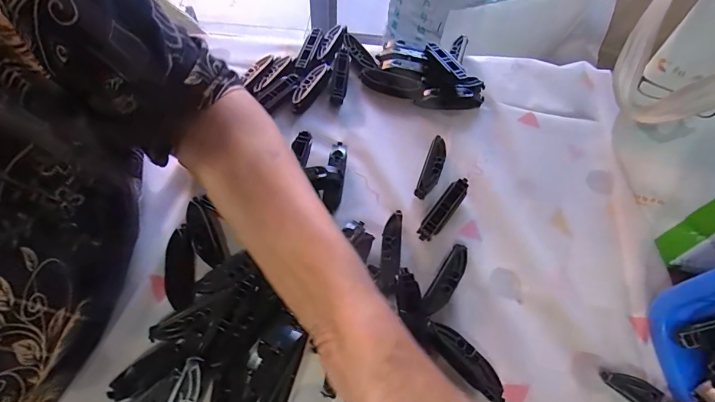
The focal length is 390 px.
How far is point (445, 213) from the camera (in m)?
0.379
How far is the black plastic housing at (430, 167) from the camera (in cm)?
42.1
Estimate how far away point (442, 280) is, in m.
0.350
